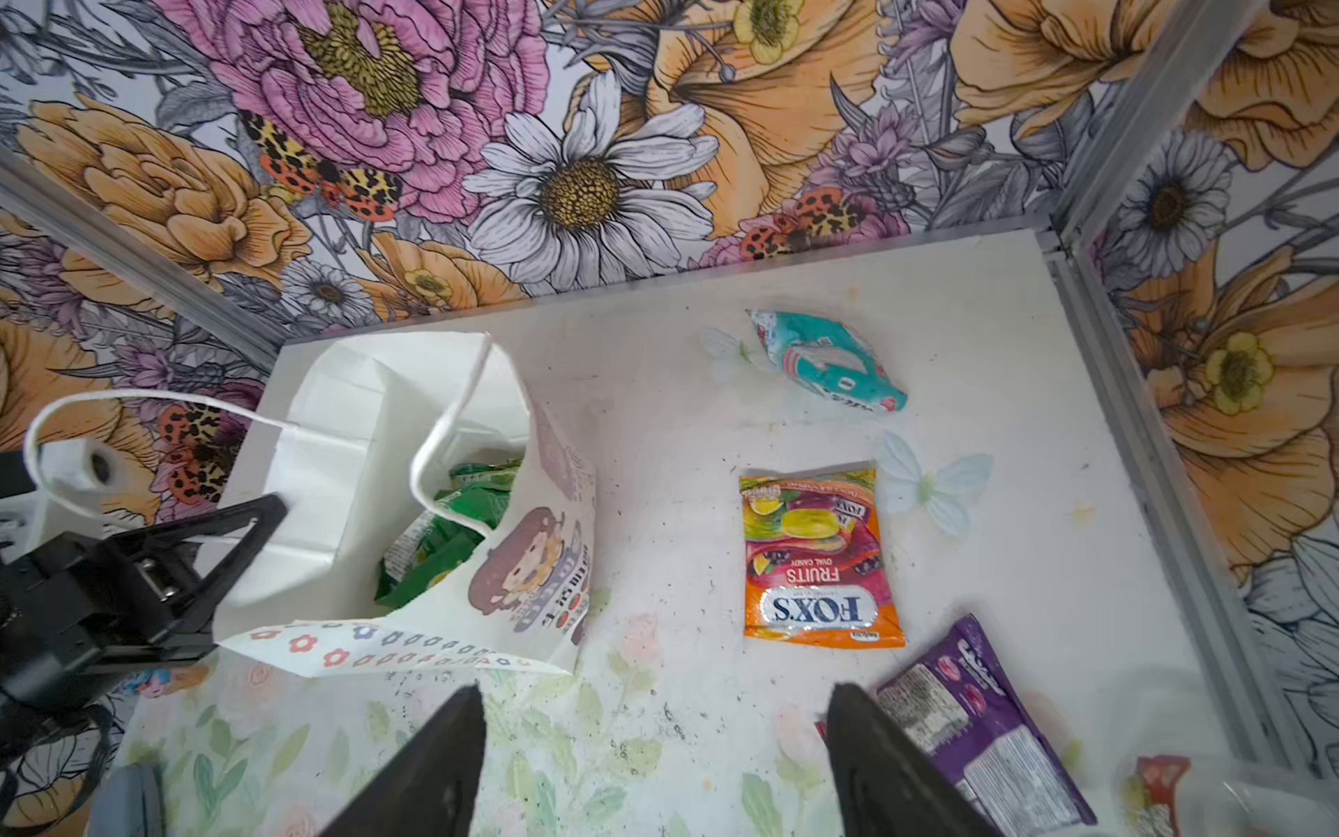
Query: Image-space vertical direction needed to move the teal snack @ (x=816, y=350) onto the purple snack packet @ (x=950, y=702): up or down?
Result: down
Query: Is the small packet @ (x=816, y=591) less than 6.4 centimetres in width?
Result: Nope
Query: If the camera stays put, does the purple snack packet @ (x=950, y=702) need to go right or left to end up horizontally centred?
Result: left
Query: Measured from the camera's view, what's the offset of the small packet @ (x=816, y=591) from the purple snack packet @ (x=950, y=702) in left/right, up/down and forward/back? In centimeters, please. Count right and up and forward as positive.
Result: -8.4, +6.2, +5.9
